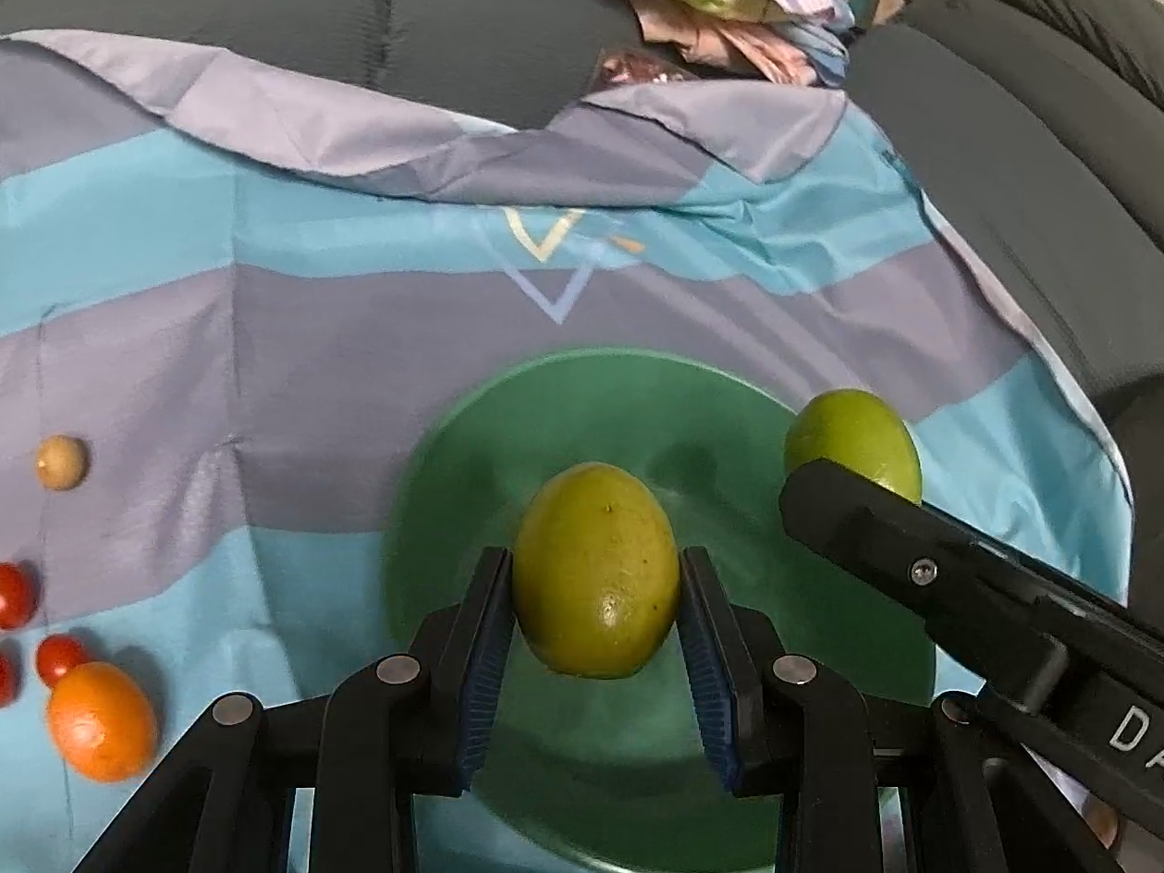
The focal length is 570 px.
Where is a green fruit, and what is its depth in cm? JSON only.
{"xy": [594, 543], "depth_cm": 10.3}
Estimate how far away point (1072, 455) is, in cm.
38.8
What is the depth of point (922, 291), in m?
0.50
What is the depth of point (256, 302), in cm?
25.2
